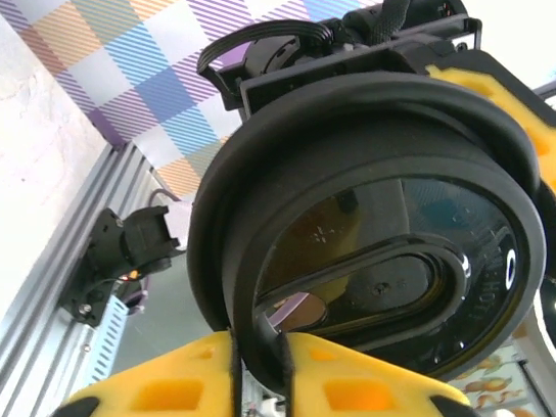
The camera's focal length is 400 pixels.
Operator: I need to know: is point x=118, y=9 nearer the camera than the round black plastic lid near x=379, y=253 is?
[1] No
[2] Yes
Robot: 1
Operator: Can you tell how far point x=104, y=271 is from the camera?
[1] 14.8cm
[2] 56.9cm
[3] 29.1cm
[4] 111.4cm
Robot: 2
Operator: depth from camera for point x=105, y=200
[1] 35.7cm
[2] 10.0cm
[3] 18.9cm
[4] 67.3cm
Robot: 4
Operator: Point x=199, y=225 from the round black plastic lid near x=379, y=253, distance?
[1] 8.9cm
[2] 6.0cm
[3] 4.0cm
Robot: 3
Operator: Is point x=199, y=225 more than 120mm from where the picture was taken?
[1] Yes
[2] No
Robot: 2
